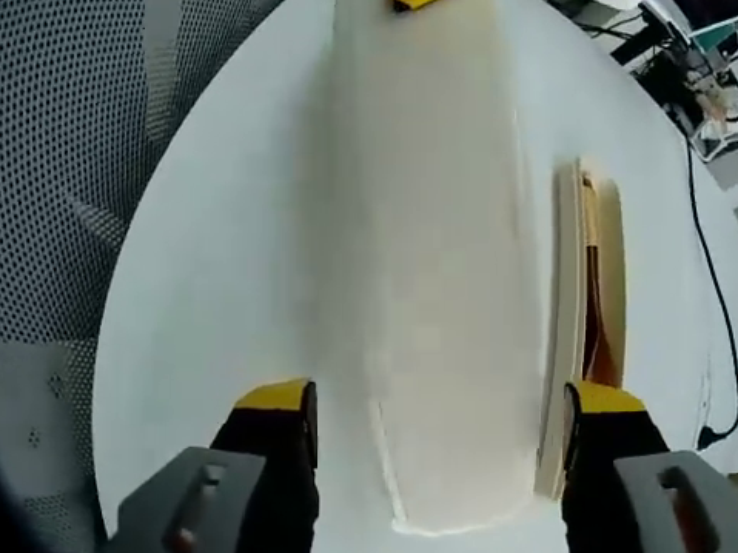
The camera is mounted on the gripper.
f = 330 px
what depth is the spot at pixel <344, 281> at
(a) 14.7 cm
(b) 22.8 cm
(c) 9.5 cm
(a)

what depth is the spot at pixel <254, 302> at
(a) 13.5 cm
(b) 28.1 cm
(a)

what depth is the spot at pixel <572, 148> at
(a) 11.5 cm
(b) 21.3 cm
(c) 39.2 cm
(b)

